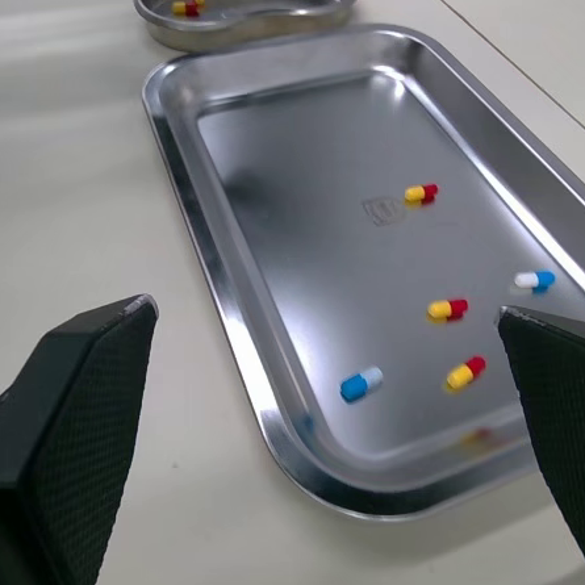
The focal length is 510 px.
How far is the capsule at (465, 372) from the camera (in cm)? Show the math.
True size ≈ 2.2 cm
Opposite edges: (447, 389), (482, 358)
Size in the image = sqrt((482 - 447)^2 + (389 - 358)^2) = 47 px
Depth = focal length * true size / size in the image = 510 * 2.2 / 47 = 23.9 cm
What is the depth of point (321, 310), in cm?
25.0
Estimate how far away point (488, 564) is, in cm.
18.4
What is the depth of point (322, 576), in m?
0.183
